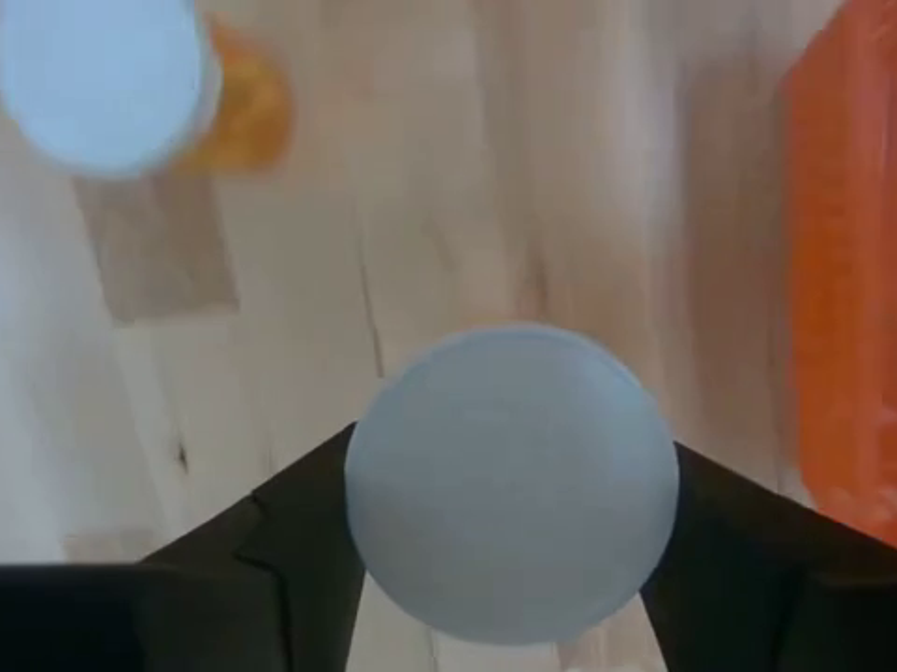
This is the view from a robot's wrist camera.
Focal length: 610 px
Can you tell how far the white cap @ x=511, y=374 is from the camera? No need to be exact.
8 cm
depth from camera for the pill bottle @ x=511, y=480
No need to be exact.
8 cm
